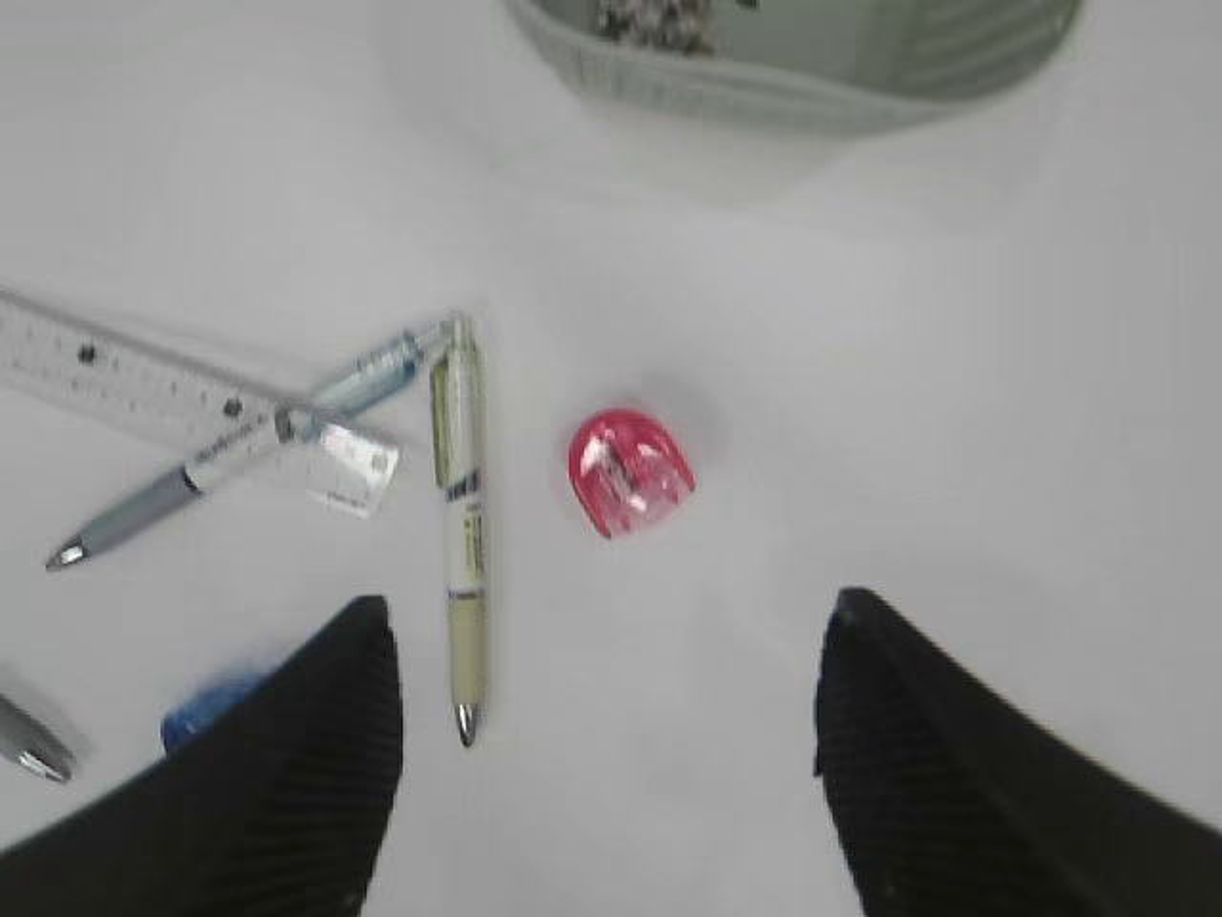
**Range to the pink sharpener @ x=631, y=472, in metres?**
The camera is 0.305 metres from the pink sharpener @ x=631, y=472.

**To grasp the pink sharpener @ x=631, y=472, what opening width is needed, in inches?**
Around 1.4 inches, I'd say.

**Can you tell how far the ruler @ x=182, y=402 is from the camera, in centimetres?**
Maybe 30.6 centimetres.

